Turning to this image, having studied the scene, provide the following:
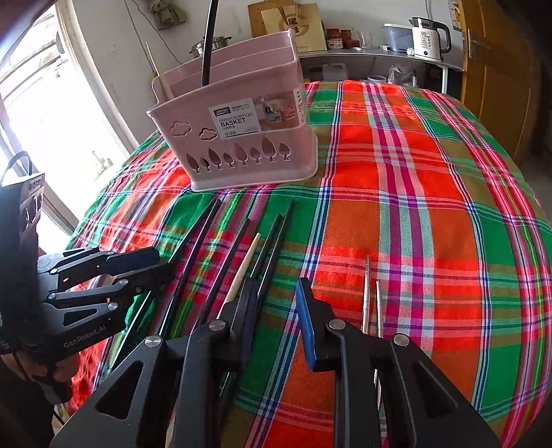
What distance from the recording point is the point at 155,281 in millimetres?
145

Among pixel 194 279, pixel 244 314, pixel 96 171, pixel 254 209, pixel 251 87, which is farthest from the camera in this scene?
pixel 96 171

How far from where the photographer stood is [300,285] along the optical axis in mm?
111

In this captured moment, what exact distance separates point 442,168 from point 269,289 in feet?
0.679

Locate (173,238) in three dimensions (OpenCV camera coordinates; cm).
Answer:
(-10.0, 0.7, 19.4)

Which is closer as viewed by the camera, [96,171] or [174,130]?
[174,130]

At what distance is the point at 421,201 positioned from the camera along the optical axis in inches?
5.73

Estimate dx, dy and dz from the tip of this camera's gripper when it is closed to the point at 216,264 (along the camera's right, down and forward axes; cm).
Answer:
(-4.6, -1.1, 3.2)

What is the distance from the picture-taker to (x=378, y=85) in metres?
0.332

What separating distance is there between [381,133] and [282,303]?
0.226 metres

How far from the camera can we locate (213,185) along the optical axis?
0.729 ft

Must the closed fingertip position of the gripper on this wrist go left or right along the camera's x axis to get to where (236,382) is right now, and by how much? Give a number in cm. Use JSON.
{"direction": "left", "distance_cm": 2.5}

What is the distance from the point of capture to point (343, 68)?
967mm

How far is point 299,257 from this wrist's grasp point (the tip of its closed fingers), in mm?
31

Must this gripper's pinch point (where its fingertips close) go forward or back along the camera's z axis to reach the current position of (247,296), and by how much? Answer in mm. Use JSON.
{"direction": "back", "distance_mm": 31}

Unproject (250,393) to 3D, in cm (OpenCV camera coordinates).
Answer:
(-1.4, 9.7, 10.0)

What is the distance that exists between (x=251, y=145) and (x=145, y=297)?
6.61 inches

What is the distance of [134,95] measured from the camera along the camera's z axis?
36.08 inches

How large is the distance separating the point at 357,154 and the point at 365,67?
1374 millimetres

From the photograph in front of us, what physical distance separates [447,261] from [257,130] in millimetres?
181

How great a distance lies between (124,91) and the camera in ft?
2.763

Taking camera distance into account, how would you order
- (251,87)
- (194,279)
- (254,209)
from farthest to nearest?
(254,209) > (194,279) > (251,87)

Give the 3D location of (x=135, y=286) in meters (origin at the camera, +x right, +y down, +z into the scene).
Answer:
(-0.102, 0.040, 0.128)

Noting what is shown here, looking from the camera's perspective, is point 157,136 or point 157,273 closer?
point 157,273

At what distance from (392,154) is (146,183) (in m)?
0.338

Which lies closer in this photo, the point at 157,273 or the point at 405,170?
the point at 157,273

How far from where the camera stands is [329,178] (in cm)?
18.7
